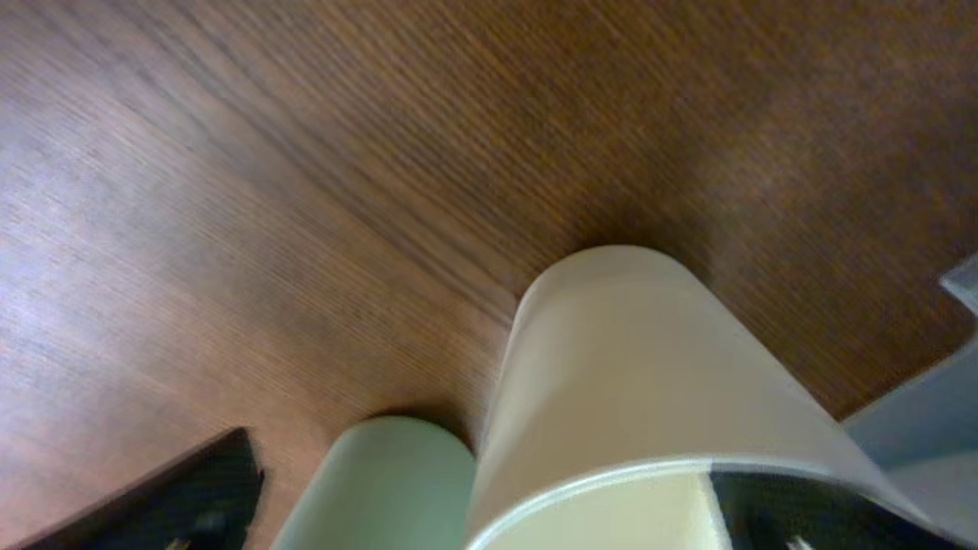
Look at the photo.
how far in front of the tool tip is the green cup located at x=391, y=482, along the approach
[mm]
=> 42 mm.
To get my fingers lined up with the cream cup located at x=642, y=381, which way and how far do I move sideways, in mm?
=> Right by 26 mm.
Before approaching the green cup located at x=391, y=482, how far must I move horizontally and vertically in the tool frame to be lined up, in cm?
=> Left by 3.1 cm and down by 5.6 cm.
